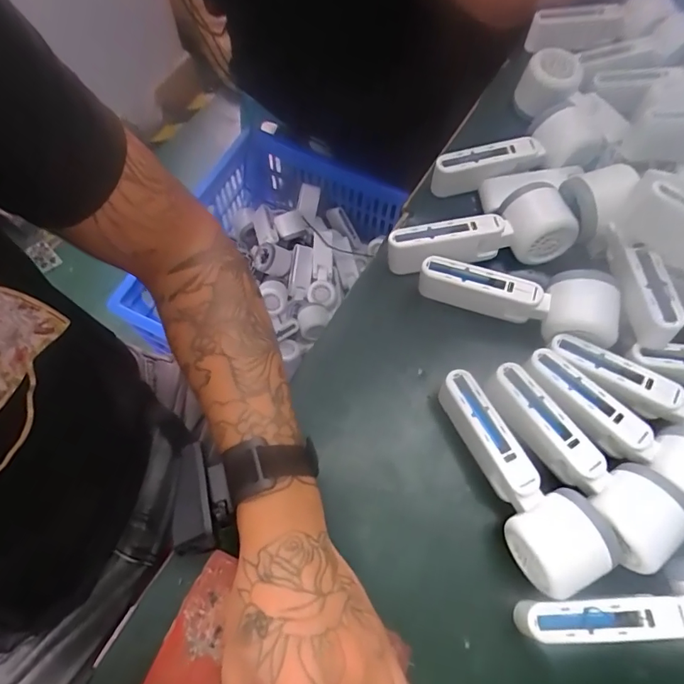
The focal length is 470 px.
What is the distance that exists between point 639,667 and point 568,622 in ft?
0.225

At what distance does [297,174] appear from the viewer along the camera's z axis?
880 millimetres

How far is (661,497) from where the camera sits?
31.2cm

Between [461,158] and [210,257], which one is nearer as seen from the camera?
[210,257]

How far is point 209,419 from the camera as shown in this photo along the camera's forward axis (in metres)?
0.325

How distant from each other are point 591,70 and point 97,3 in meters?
1.212

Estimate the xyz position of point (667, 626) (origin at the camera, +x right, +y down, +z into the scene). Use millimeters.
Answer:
(206, 180, 296)

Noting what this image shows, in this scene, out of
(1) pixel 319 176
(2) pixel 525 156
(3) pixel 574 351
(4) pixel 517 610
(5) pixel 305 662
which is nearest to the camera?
(5) pixel 305 662

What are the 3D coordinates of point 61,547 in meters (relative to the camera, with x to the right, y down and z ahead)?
(-0.244, 0.179, 0.409)

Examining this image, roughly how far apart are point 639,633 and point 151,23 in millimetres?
1483

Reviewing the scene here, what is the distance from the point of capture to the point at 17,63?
22.9 centimetres

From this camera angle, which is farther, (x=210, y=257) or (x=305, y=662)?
(x=210, y=257)

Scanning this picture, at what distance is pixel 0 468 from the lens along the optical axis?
1.000 ft

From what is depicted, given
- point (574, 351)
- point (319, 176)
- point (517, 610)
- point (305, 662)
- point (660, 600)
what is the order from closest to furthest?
point (305, 662), point (660, 600), point (517, 610), point (574, 351), point (319, 176)

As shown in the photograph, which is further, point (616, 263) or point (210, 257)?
point (616, 263)

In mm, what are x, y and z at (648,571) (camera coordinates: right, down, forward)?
(206, 154, 316)

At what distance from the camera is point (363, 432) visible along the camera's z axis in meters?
0.406

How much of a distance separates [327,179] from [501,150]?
17.98 inches

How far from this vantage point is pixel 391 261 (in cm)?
42.8

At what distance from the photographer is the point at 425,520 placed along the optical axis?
34.9 centimetres

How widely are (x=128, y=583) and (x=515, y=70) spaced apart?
0.645 meters

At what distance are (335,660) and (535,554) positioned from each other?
6.07 inches

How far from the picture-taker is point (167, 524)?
0.477 m
